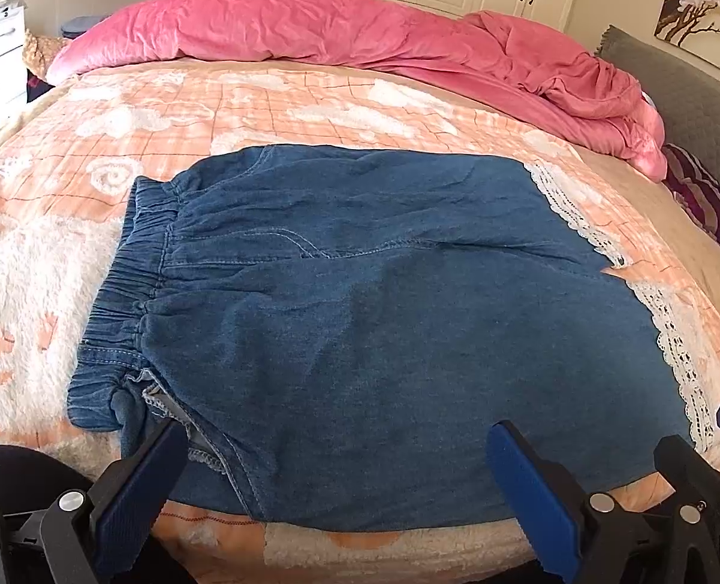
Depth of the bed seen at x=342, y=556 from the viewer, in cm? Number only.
15.3
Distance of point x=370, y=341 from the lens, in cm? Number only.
20.6
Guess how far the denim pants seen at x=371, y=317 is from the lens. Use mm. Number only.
215
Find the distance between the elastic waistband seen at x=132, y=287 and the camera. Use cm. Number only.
18.3
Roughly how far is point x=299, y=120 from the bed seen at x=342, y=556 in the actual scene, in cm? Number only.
46.9
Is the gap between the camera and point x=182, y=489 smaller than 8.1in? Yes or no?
yes
